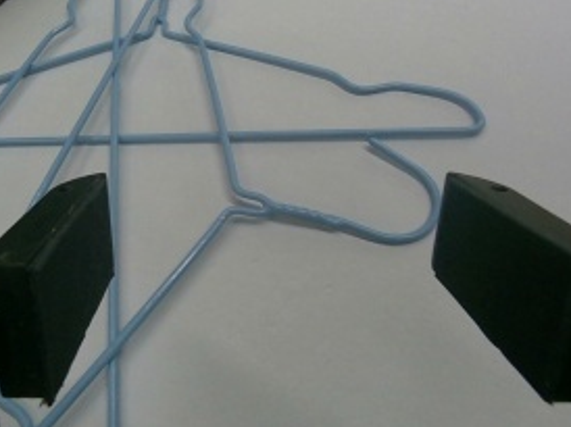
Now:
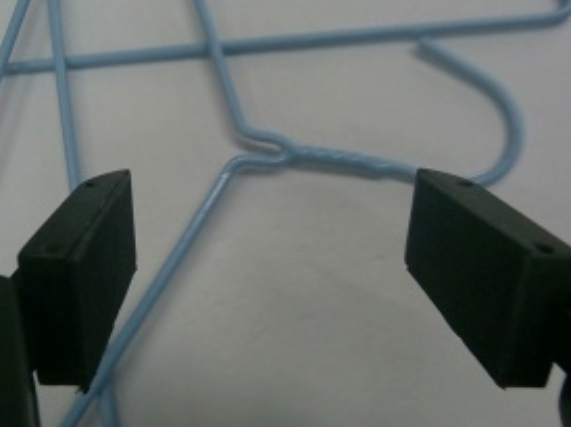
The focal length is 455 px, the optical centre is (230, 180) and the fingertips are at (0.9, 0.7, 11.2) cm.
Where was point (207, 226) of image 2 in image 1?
[202, 256]
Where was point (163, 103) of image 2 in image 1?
[183, 170]
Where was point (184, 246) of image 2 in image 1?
[182, 268]
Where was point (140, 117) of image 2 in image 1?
[165, 179]
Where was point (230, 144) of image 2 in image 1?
[227, 201]
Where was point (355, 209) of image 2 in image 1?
[314, 251]
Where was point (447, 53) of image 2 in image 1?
[389, 149]
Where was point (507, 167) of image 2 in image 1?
[430, 229]
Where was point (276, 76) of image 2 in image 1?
[265, 156]
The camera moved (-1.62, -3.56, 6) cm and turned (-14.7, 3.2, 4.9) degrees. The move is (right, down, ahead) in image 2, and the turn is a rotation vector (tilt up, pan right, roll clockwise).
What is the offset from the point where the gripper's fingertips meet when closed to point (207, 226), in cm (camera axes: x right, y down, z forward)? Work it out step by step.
Match in image 1: (202, 256)
Lens distortion: small
Corrected for the turn = (202, 256) rotated by (14.7, -3.2, -4.9) degrees = (178, 142)
Parallax in y = 142 - 226 = -84 px
Pixels from centre = 142 - 180 = -38 px
Depth = (focal length * move down - pixels from centre * move ahead) / parallax = (455 * (-3.56) - (-38) * 6) / (-84) = (-1619.8 - (-228)) / (-84) = -1391.8 / (-84) = 16.6 cm
Right of the camera = (x - centre x) * depth / focal length = (207 - 230) * 16.6 / 455 = -0.8 cm
Down from the camera = (y - centre y) * depth / focal length = (226 - 180) * 16.6 / 455 = 1.7 cm
Offset = (right, down, depth) - fingertips = (-0.8, 1.7, 16.6) - (0.9, 0.7, 11.2) = (-1.7, 1.0, 5.4) cm
Between the fingers? no
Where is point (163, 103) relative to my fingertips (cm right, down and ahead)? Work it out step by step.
Match in image 1: (183, 170)
Lens distortion: small
Corrected for the turn = (183, 170) rotated by (14.7, -3.2, -4.9) degrees = (149, 55)
Parallax in y = 55 - 103 = -48 px
Pixels from centre = 55 - 180 = -125 px
Depth = (focal length * move down - pixels from centre * move ahead) / parallax = (455 * (-3.56) - (-125) * 6) / (-48) = (-1619.8 - (-750)) / (-48) = -869.8 / (-48) = 18.1 cm
Right of the camera = (x - centre x) * depth / focal length = (163 - 230) * 18.1 / 455 = -2.7 cm
Down from the camera = (y - centre y) * depth / focal length = (103 - 180) * 18.1 / 455 = -3.1 cm
Offset = (right, down, depth) - fingertips = (-2.7, -3.1, 18.1) - (0.9, 0.7, 11.2) = (-3.6, -3.8, 6.9) cm
Between the fingers? no
